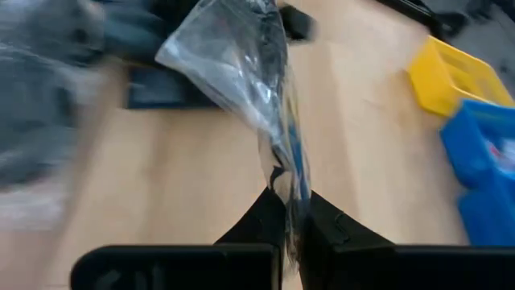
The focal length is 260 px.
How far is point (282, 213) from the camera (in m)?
0.08
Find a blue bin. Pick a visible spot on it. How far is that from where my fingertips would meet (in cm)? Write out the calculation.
Where the fingertips would meet: at (285, 191), depth ≈ 10.9 cm
Blue bin: at (467, 132), depth ≈ 33.8 cm
Forward = object depth − fingertip depth = 33.8 − 10.9 = 22.9 cm
Right of the fingertips ≈ 26.2 cm
Down from the fingertips ≈ -3.7 cm
Straight-line distance = √(forward² + right² + down²) = √(22.9² + 26.2² + (-3.7)²) = 35.0 cm
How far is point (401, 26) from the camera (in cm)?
52.1
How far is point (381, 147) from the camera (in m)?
0.31
